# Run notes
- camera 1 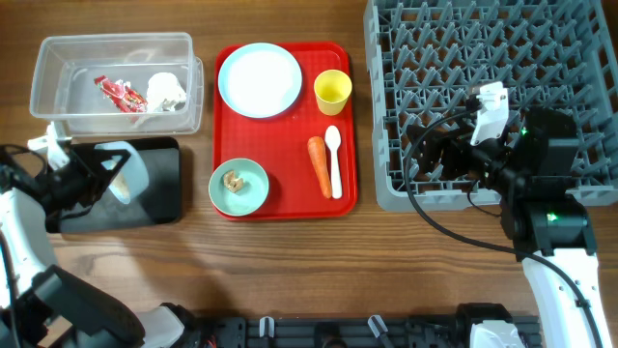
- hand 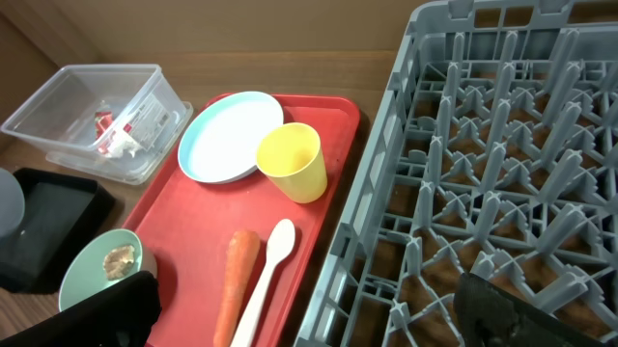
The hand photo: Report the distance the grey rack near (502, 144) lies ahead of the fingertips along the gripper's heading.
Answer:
7.2 inches.
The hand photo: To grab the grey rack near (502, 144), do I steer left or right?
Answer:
Right.
